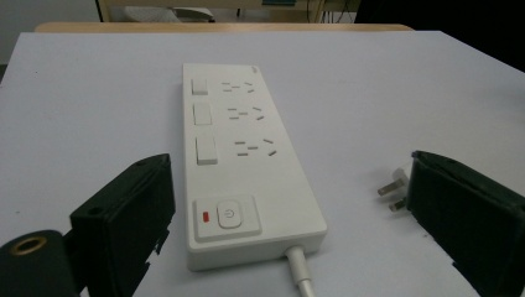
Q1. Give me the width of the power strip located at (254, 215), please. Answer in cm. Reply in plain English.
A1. A grasp on the power strip located at (254, 215) requires a jaw opening of about 8.2 centimeters.

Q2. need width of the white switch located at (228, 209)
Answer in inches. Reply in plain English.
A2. To grasp the white switch located at (228, 209), the gripper must open about 0.5 inches.

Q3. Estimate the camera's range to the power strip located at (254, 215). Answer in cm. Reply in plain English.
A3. From where the picture was taken, the power strip located at (254, 215) is about 16.3 centimeters away.

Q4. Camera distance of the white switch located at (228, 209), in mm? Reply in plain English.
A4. The white switch located at (228, 209) sits 163 millimeters from the camera.

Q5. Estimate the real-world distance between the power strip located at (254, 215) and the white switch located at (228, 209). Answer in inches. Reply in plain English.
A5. The actual distance between the power strip located at (254, 215) and the white switch located at (228, 209) is close to 0.6 inches.

